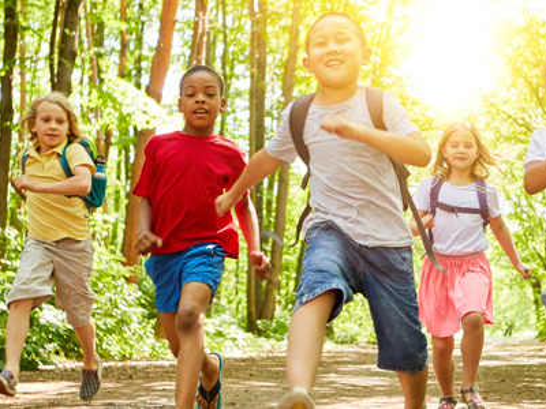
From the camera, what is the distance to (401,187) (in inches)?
169

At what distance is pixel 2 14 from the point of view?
58.1 feet

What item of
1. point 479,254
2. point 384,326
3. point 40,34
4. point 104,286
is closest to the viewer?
point 384,326

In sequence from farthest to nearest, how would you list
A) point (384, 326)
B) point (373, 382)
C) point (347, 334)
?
1. point (347, 334)
2. point (373, 382)
3. point (384, 326)

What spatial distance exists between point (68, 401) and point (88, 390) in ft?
1.71

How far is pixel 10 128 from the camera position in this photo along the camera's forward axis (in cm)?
1325

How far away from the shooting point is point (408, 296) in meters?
4.12

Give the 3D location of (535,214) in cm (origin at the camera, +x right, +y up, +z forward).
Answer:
(923, -36, 3202)

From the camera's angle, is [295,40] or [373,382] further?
[295,40]

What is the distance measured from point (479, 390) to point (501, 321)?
51876 mm

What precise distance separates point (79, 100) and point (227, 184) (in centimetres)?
1027

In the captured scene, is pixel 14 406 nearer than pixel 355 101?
No

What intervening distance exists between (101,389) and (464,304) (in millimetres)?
3947

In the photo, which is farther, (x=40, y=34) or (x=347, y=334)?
(x=347, y=334)

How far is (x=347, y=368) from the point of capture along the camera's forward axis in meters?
14.1

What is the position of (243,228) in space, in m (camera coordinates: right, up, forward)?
(-0.18, -0.15, 5.79)

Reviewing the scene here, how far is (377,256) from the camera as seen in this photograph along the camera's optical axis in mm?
4045

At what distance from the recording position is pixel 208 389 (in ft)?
20.1

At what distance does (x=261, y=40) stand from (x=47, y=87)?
5690 millimetres

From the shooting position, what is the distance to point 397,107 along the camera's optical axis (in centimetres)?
425

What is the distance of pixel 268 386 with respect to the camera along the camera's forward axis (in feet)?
32.8

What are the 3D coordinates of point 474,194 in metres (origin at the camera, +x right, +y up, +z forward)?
(1.55, 0.08, 7.08)

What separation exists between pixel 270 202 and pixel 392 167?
82.7ft
